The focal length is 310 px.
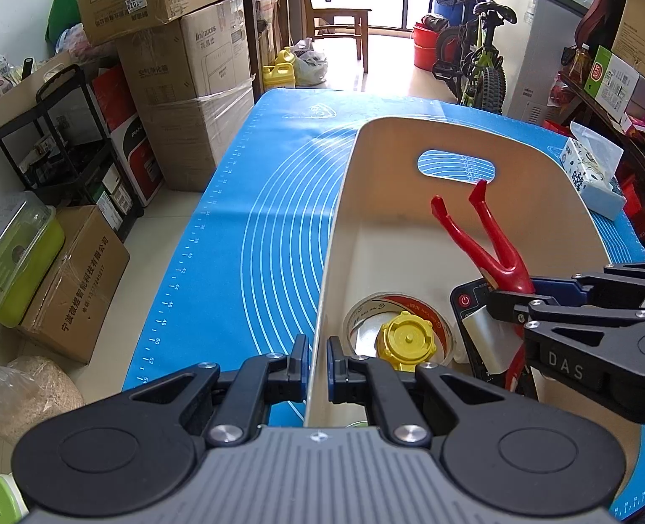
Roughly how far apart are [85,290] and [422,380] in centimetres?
87.0

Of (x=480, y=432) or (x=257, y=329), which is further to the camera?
(x=257, y=329)

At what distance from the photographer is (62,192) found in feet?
2.160

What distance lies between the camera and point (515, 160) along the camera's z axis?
0.246 m

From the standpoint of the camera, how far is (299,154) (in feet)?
1.326

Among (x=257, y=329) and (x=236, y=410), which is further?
(x=257, y=329)

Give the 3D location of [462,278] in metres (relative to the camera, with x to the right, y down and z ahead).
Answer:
(0.136, 0.015, 0.284)

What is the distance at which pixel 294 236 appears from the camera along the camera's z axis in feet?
1.049

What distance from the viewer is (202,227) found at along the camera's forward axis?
33.0 centimetres

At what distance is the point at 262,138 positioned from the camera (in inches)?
17.04

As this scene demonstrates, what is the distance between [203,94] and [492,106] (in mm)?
737

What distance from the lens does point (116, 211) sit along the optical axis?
85.2cm

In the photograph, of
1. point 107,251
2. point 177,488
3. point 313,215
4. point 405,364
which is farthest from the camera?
point 107,251

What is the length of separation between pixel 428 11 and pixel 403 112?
2.586 meters

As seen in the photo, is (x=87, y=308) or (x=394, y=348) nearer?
(x=394, y=348)

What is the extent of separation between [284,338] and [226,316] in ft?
0.189

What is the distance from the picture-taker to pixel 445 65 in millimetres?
856

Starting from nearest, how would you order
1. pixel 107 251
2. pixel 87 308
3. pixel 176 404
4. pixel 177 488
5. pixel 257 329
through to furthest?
pixel 177 488 < pixel 176 404 < pixel 257 329 < pixel 87 308 < pixel 107 251

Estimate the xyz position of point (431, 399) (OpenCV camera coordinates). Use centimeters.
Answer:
(2.9, 3.7, 7.5)

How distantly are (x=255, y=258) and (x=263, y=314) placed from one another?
6.2 centimetres

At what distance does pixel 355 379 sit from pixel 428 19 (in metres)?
2.232

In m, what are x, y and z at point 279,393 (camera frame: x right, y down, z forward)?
(-0.014, 0.042, 0.094)

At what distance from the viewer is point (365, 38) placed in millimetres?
1499
